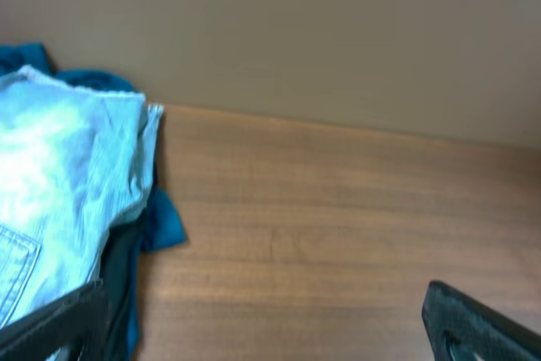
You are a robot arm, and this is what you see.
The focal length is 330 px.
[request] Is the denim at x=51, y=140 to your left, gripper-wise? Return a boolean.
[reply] true
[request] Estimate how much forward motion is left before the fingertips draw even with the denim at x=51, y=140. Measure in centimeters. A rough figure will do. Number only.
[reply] 28
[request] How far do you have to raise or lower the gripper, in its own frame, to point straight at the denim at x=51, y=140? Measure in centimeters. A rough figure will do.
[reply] down 5
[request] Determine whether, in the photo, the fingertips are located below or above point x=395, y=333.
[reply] above
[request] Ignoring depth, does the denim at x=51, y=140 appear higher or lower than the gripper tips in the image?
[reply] higher
